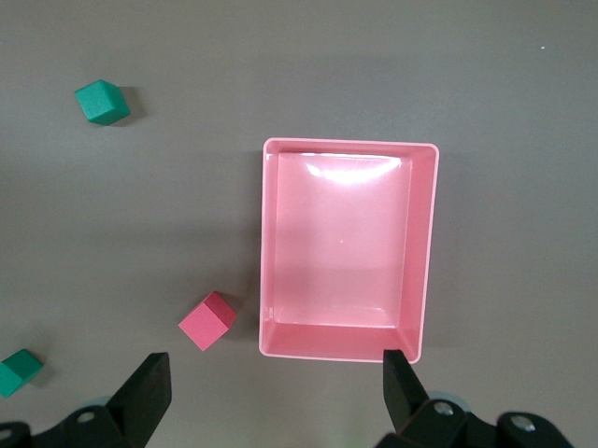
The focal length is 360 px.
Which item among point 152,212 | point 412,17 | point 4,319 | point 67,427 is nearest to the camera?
point 67,427

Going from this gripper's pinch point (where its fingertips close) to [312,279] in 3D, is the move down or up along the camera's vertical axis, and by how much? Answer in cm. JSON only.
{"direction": "down", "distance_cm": 3.3}

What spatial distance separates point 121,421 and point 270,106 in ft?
1.766

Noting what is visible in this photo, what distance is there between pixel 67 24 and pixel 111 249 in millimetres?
375

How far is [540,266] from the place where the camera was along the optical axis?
23.78 inches

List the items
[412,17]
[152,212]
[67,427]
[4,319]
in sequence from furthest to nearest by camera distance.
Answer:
[4,319] → [152,212] → [412,17] → [67,427]

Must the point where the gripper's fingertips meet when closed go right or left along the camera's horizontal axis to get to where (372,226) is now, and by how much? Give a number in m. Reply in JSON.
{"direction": "right", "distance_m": 0.129}

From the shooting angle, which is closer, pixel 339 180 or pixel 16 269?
pixel 339 180

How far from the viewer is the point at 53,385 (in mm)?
679

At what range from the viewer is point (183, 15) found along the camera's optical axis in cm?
57.1

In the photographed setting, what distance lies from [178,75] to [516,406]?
2.687ft

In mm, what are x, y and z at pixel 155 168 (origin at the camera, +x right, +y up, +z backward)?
(-246, 97, -610)

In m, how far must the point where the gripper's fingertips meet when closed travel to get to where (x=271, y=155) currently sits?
0.407

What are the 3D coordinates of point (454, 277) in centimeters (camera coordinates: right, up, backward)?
(26.1, -8.9, -61.3)

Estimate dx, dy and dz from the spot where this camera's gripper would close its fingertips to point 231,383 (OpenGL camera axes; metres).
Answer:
(-0.118, -0.230, -0.497)

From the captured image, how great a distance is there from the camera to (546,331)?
0.620 m

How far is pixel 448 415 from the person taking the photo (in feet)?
0.328

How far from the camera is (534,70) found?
0.560 meters

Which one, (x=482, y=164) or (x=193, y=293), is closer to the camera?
(x=482, y=164)

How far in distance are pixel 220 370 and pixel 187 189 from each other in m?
0.333

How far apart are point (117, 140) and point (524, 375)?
816 millimetres

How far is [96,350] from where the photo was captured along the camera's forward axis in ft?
2.178

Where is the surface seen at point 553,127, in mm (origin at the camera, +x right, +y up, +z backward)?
(402, 157, -571)

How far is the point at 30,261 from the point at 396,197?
65.5cm

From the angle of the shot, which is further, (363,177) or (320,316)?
(320,316)

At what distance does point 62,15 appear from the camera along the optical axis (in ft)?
1.900

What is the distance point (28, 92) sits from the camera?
1.966ft
